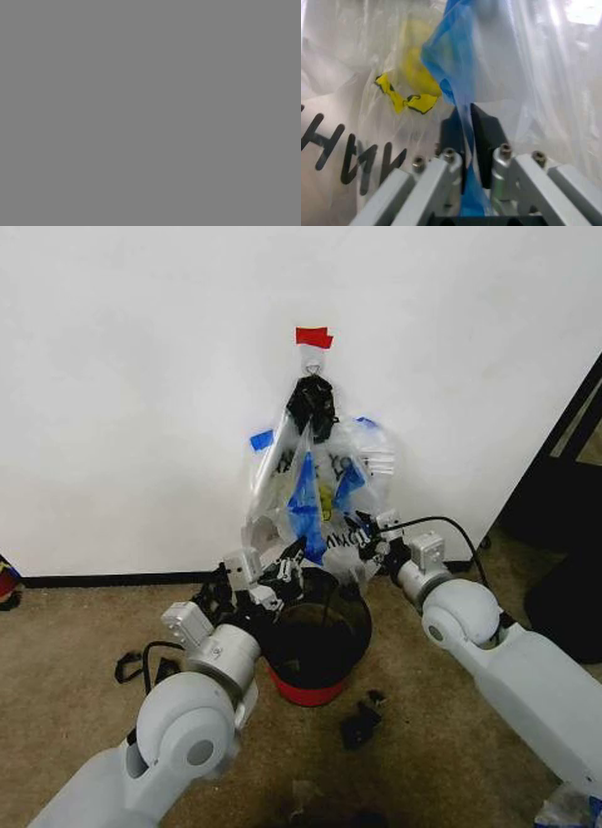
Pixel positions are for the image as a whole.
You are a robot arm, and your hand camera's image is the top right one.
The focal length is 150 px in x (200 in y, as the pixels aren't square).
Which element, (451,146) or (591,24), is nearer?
(451,146)

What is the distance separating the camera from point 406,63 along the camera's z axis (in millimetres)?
238

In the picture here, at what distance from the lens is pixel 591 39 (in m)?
0.165

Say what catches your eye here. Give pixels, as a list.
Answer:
- bag (459, 75)

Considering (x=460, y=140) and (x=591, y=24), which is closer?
(x=460, y=140)

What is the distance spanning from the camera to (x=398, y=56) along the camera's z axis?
0.240 metres

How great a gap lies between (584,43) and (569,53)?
0.014 meters

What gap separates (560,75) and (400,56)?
22.5 cm

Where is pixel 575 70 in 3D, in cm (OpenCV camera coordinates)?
(15.2, -4.1, 18.3)

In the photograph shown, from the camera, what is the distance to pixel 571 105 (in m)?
0.202

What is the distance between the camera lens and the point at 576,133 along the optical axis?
0.214 m

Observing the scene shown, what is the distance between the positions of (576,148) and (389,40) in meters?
0.306

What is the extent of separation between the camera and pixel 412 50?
0.224 m

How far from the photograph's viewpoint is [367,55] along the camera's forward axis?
0.788ft

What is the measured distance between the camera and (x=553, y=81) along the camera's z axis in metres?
0.197

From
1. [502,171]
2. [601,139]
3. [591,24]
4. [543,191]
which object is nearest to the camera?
[543,191]

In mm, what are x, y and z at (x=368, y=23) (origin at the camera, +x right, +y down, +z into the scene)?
(-122, -102, 225)

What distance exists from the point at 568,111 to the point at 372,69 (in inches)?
11.64
